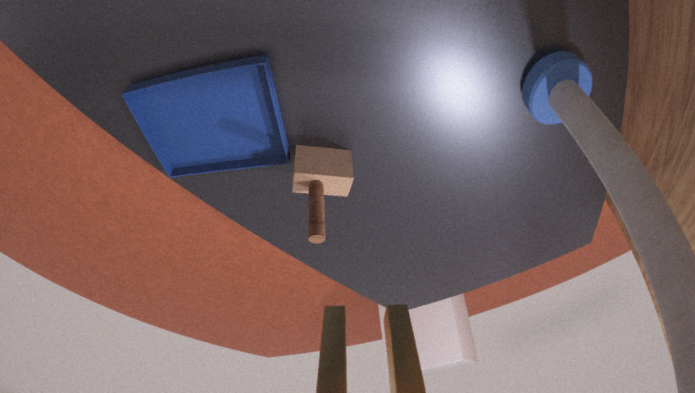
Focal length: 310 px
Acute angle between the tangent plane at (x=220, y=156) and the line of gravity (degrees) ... 90
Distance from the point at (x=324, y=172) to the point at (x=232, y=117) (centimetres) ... 11
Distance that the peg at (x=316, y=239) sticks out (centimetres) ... 7
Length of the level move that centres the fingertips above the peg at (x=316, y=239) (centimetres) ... 13
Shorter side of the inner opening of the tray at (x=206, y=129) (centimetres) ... 12
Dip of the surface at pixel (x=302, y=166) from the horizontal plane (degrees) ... 90
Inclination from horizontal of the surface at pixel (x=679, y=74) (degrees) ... 90
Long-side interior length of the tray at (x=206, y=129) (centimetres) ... 15
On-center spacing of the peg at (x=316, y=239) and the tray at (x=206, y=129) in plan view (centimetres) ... 13
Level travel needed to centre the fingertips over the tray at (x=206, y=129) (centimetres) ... 15
